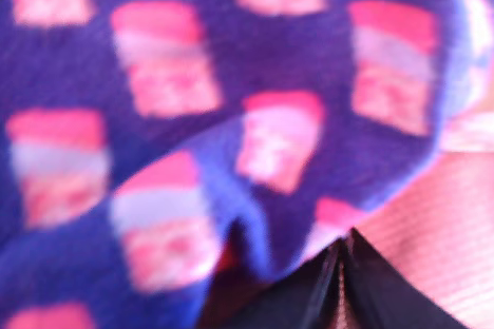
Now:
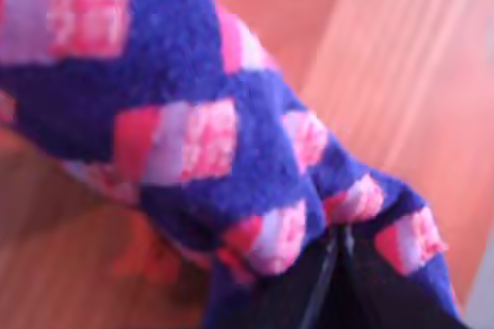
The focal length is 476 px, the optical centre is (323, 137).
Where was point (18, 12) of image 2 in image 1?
out of view
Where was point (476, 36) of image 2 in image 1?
out of view
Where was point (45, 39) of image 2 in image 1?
out of view
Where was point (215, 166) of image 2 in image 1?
out of view
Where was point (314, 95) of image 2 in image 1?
out of view
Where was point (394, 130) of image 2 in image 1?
out of view
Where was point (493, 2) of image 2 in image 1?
out of view
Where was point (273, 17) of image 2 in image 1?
out of view
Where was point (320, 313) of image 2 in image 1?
on the gripper
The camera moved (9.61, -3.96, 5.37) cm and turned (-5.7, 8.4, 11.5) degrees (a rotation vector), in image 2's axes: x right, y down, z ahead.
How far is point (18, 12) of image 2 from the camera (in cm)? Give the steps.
Match in image 1: out of view, so can't triangulate
Estimated depth ≈ 6.4 cm
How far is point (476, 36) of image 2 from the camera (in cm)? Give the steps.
Match in image 1: out of view, so can't triangulate
Estimated depth ≈ 15.6 cm
